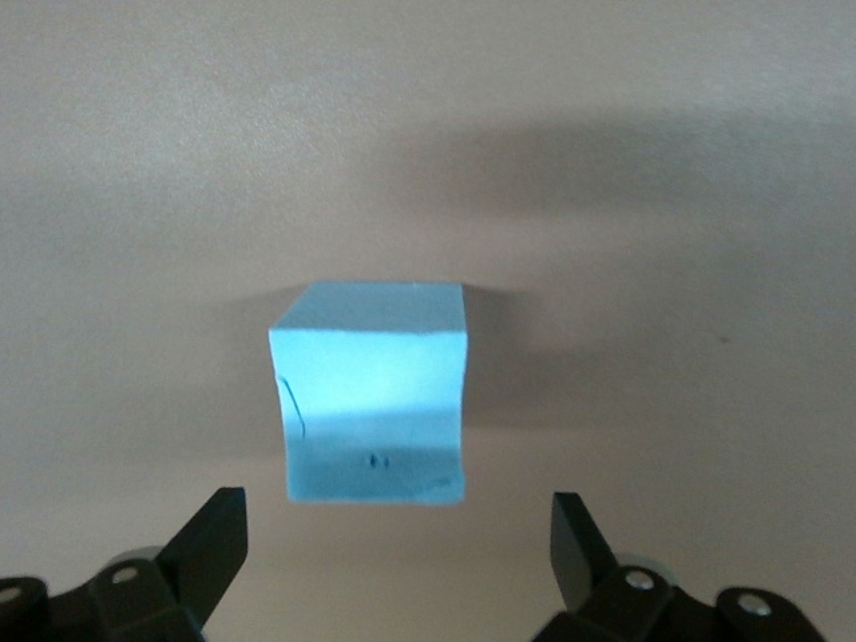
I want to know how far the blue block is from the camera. It's 145 mm away.
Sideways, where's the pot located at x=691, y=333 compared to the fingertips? I don't see the pot anywhere in the frame.
